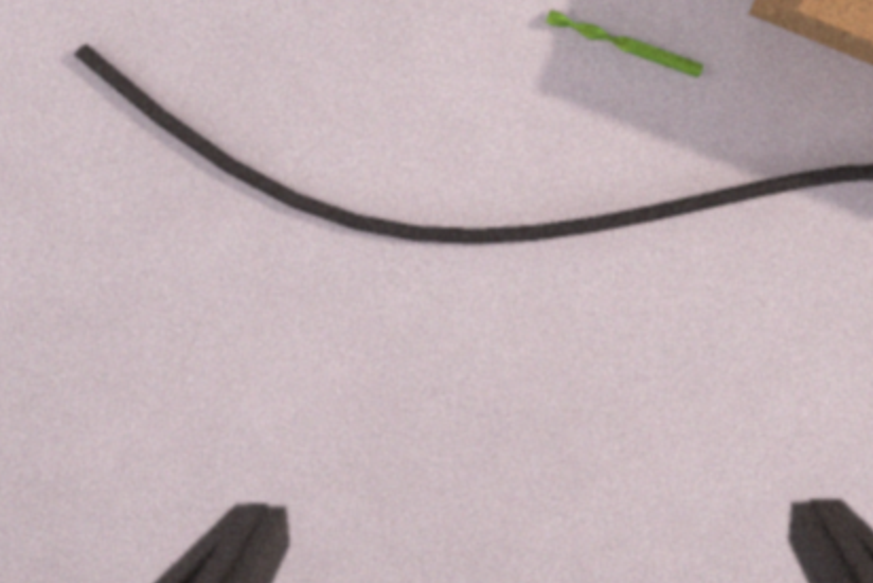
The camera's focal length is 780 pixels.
> gripper pushed 10 centimetres where it points... still short of the drill bit?
yes
> Along the gripper's forward direction, how far do the fingertips have left to the spot at pixel <321, 263> in cm? Reply in plain English.
21.5 centimetres from the fingertips.
> Compute the depth of the spot at pixel <70, 266> in camera coordinates. Answer in cm. Reply in plain English.
About 30.1 centimetres.
> If I wanted my jaws lined up with the drill bit, how far would I slide sideways in cm? Reply in plain English.
Looks like 3.3 centimetres right.
> Should the hand be moved left or right to match up with the spot at pixel <70, 266>? Reply in plain English.
I'd say left.
